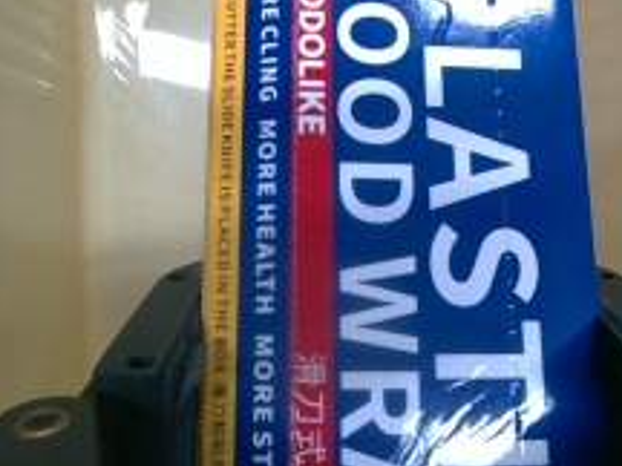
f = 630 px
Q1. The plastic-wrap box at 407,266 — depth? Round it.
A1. approximately 8 cm

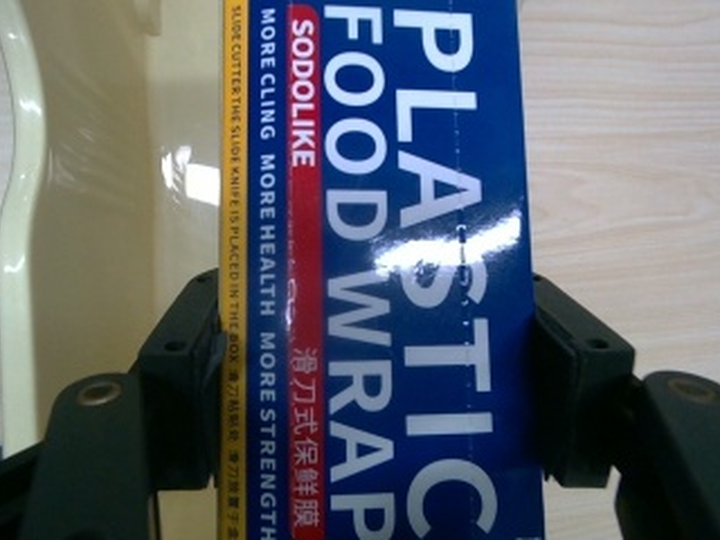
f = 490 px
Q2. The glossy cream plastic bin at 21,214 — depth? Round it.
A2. approximately 15 cm

